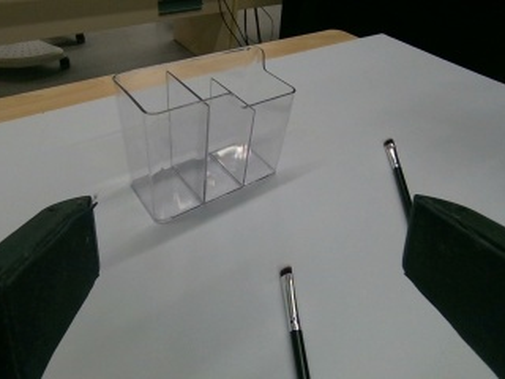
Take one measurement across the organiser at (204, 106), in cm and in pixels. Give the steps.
Actual span ≈ 11.1 cm
Edge pixels: (196, 59), (224, 193)
Span in the image = √((224 - 196)² + (193 - 59)²) = 137 px
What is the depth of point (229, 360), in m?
0.20
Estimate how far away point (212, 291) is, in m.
0.23
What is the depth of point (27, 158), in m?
0.32
